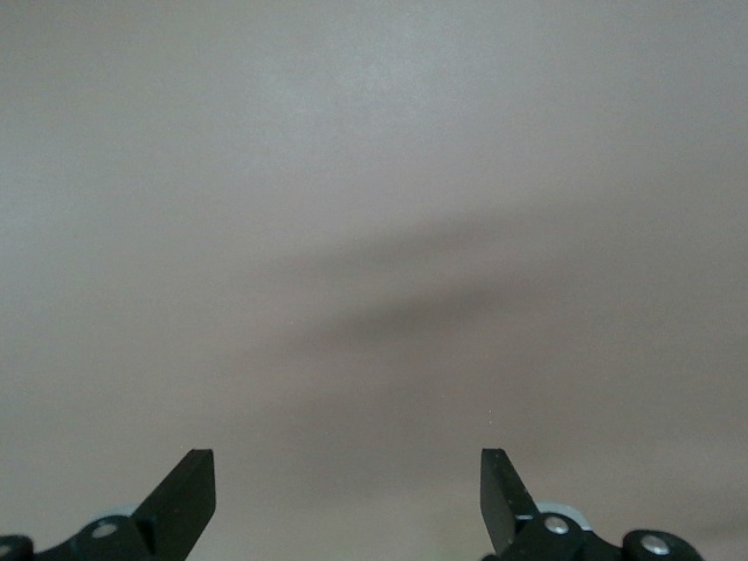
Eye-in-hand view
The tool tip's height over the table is 349 millimetres.
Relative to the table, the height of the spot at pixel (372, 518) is 0 millimetres.
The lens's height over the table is 490 millimetres.
